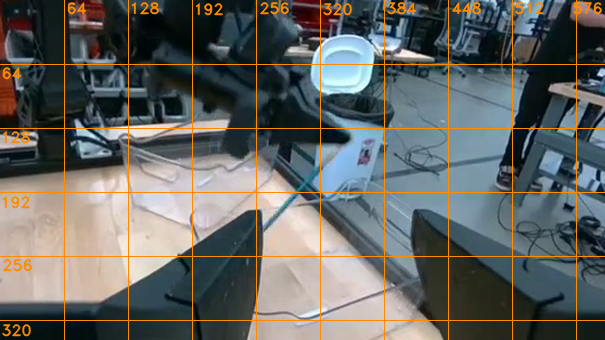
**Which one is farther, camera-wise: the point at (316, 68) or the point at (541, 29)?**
point at (541, 29)

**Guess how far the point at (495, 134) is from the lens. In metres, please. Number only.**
3.98

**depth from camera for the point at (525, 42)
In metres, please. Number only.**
5.81

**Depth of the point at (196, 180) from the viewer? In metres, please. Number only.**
0.55

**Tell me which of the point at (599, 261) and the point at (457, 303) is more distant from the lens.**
point at (599, 261)

